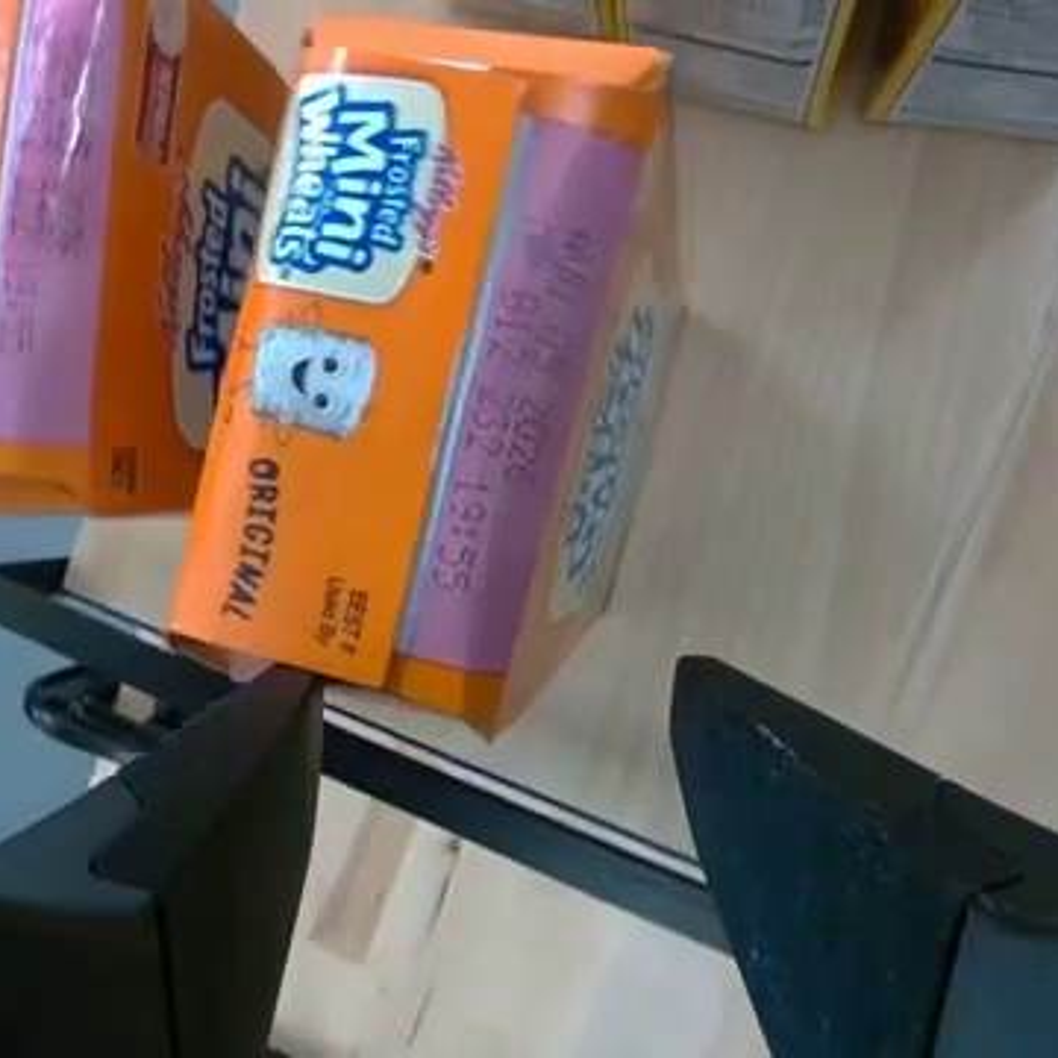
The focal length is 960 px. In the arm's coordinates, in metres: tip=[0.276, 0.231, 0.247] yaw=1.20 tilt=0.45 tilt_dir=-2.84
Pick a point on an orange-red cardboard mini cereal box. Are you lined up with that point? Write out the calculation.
Orange-red cardboard mini cereal box: at (459, 312)
Going straight down, the gripper lands at: (512, 703)
Error right in the image: about -0.002 m
Error up in the image: about 0.041 m
Image right, in the arm's axes = (cos(yaw), sin(yaw)) = (cos(1.20), sin(1.20)) = (0.362, 0.932)
Image up, in the arm's axes = (-sin(yaw), cos(yaw)) = (-0.932, 0.362)
Move = error right * image right + error up * image up = -0.002 * (0.362, 0.932) + 0.041 * (-0.932, 0.362) = (-0.039, 0.013) m
Target = tip + move = (0.276, 0.231) + (-0.039, 0.013) = (0.237, 0.244) m
Distance to move = sqrt((-0.039)^2 + 0.013^2) = 0.041 m
Lined up (within 0.02 m)? 0.041 >= 0.02, so no
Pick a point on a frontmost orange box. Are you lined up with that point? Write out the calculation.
Frontmost orange box: at (48, 127)
Going straight down, the gripper lands at: (512, 703)
Error right in the image: about -0.050 m
Error up in the image: about 0.066 m
Image right, in the arm's axes = (cos(yaw), sin(yaw)) = (cos(1.20), sin(1.20)) = (0.362, 0.932)
Image up, in the arm's axes = (-sin(yaw), cos(yaw)) = (-0.932, 0.362)
Move = error right * image right + error up * image up = -0.050 * (0.362, 0.932) + 0.066 * (-0.932, 0.362) = (-0.080, -0.023) m
Target = tip + move = (0.276, 0.231) + (-0.080, -0.023) = (0.196, 0.208) m
Distance to move = sqrt((-0.080)^2 + (-0.023)^2) = 0.083 m
Lined up (within 0.02 m)? 0.083 >= 0.02, so no
